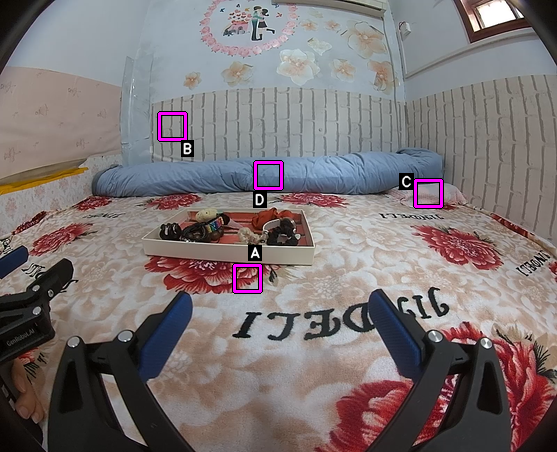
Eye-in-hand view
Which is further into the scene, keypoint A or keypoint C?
keypoint C
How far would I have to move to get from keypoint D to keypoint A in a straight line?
roughly 692 mm
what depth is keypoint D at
roughly 940 mm
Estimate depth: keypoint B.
roughly 1233 mm
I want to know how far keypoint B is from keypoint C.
roughly 1576 mm
